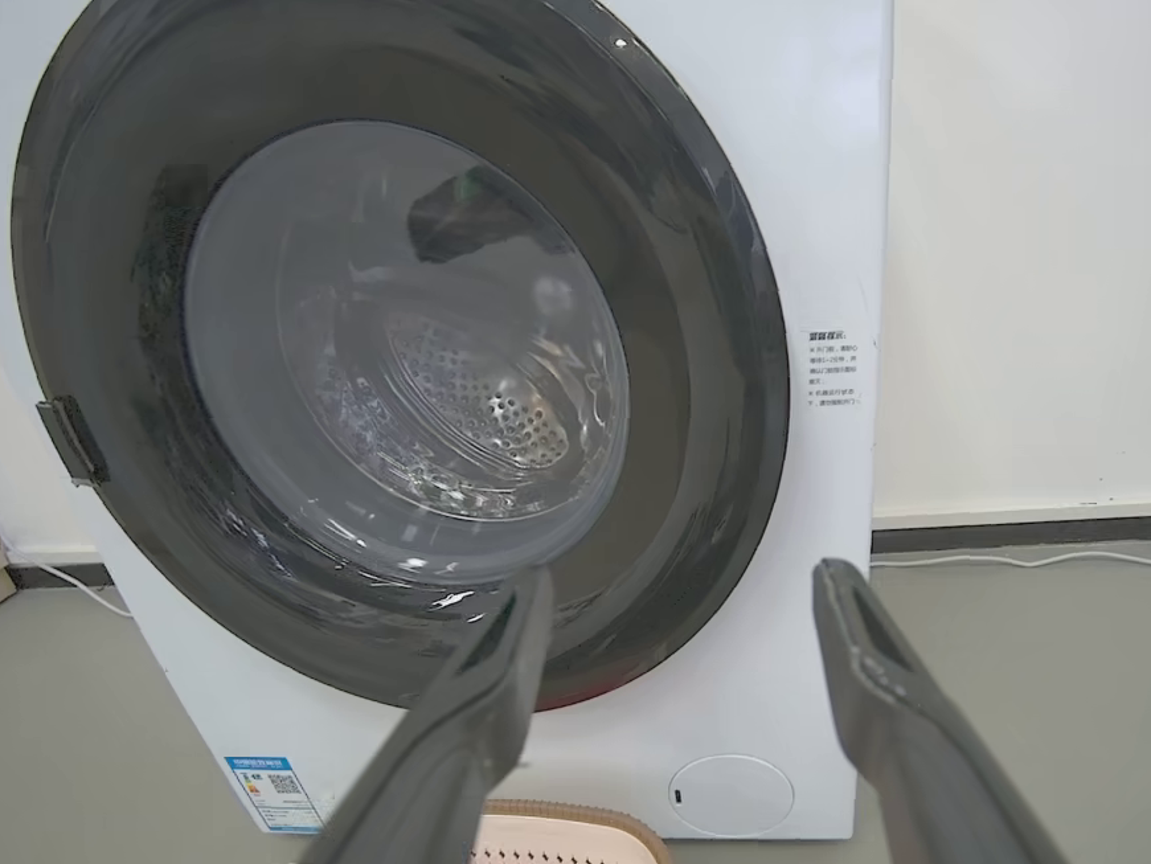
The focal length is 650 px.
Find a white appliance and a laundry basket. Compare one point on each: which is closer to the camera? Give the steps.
White appliance: pixel (441, 320), depth ≈ 44.7 cm
Laundry basket: pixel (576, 852), depth ≈ 51.9 cm
Depths: 44.7 < 51.9
Closer to the camera: white appliance
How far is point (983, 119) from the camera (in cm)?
86.2
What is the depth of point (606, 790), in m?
0.64
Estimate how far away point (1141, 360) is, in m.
1.02
